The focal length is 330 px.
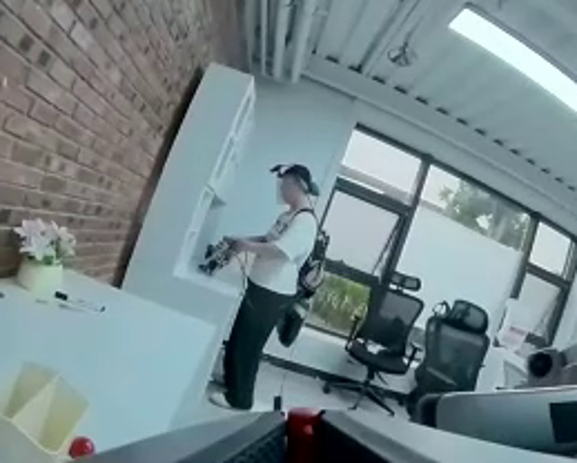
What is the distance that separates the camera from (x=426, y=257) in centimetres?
333.3

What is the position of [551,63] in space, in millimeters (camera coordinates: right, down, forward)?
(1381, -918, 1402)

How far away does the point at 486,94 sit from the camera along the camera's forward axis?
2465 mm

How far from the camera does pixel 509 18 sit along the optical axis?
165.0 cm

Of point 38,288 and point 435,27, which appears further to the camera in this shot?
point 435,27

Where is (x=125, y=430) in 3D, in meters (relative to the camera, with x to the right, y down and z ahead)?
(-0.254, 0.304, 0.443)

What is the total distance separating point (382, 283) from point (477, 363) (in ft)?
4.719

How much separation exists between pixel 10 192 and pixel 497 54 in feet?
7.274

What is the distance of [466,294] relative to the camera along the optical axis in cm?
335.5

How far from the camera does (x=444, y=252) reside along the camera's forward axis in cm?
334.8

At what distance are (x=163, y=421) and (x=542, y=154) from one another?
12.409 feet

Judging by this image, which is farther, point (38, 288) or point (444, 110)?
point (444, 110)

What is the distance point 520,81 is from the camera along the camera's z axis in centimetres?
211.1

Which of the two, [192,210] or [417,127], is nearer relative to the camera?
[192,210]

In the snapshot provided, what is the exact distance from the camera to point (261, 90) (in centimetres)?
300.6

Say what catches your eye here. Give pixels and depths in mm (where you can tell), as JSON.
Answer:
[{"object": "pen holder", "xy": [30, 419], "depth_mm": 280}, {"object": "ball", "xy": [81, 448]}]

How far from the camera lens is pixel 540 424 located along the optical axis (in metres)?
0.111

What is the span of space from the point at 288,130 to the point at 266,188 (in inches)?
22.75
